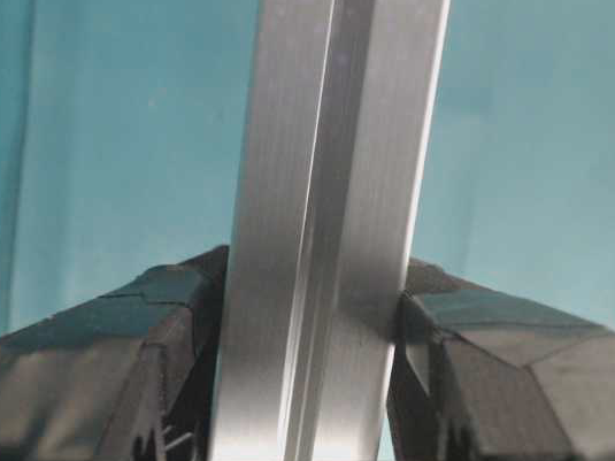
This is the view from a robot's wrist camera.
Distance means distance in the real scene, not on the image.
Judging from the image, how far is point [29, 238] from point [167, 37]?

about 149 millimeters

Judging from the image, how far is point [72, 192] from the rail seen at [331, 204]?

about 357 millimeters

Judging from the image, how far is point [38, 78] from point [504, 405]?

about 416 millimeters

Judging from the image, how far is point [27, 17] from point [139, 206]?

about 129 millimeters

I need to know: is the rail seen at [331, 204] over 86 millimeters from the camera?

yes

